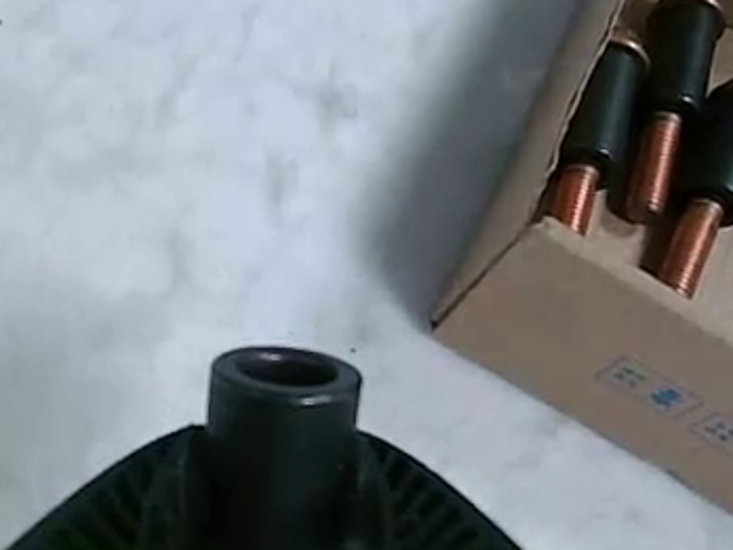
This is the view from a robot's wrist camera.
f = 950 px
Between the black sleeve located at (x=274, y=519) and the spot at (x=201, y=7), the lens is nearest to the black sleeve located at (x=274, y=519).
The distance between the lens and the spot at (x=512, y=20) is twenty-eight centimetres.
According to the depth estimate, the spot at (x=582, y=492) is twenty-two centimetres from the camera.
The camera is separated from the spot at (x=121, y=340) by twenty-one centimetres.
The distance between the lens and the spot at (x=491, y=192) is twenty-five centimetres.
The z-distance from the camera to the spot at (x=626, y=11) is twenty-seven centimetres.
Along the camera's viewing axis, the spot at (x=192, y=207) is twenty-three centimetres out.
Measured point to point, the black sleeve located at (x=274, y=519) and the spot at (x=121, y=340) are ten centimetres apart.
